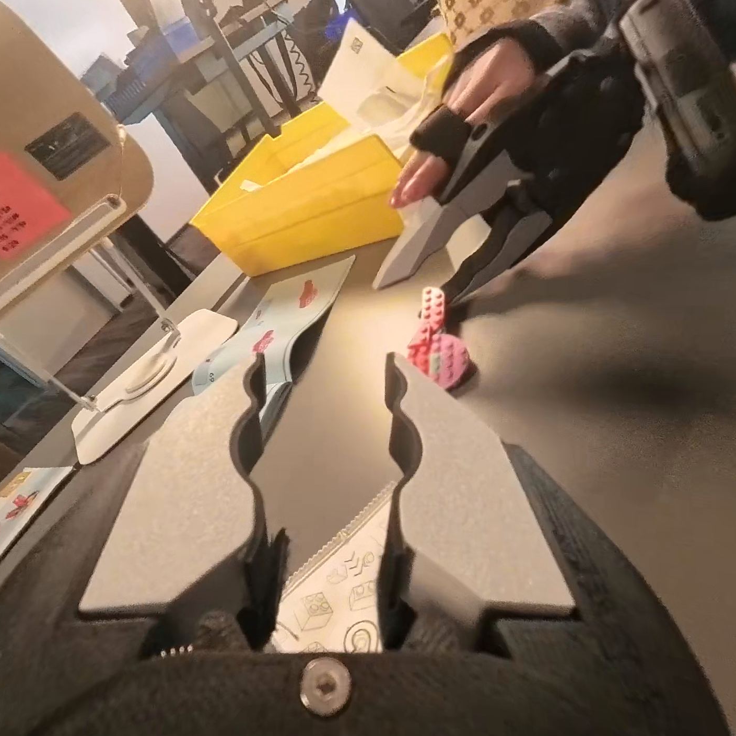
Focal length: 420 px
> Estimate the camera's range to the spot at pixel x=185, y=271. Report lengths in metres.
3.166m.
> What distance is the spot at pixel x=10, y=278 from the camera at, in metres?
0.361m.
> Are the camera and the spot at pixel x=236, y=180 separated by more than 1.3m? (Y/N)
N.
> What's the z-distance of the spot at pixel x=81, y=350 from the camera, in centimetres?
356.8cm.
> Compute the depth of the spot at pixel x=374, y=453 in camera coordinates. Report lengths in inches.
9.7in.
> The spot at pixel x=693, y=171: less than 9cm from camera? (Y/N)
N.
